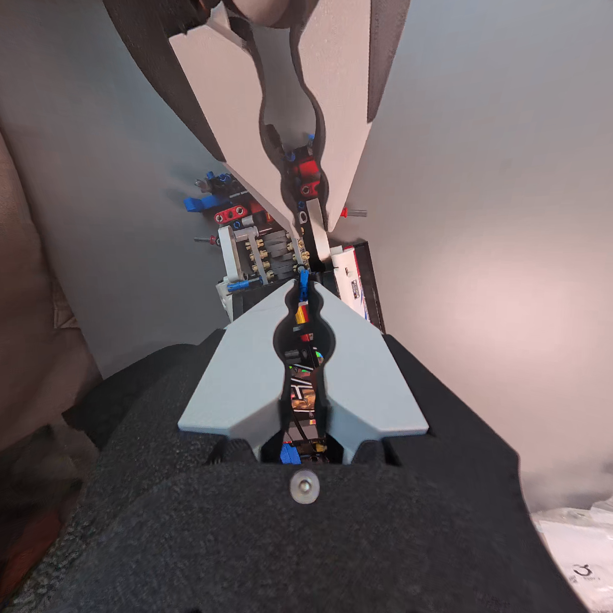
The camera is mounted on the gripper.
Of the spot at <563, 533> and the spot at <51, 445>, the one in front from the camera's view is the spot at <563, 533>.
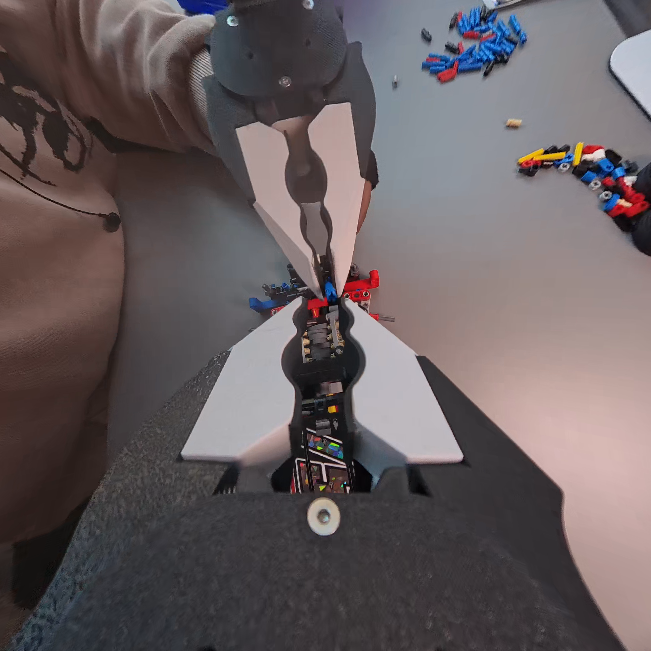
Of the spot at <216, 139> and the spot at <249, 356>, the one in front from the camera's view is the spot at <249, 356>.
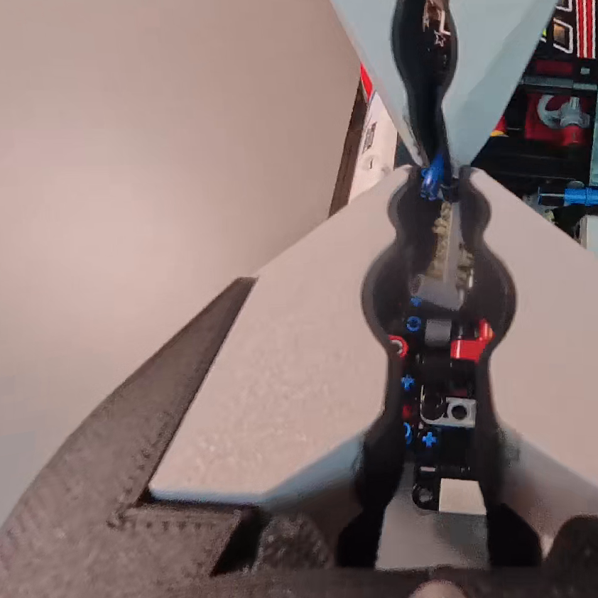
Of the spot at <552, 565> and the spot at <490, 466>, the one in front from the camera's view is the spot at <552, 565>.
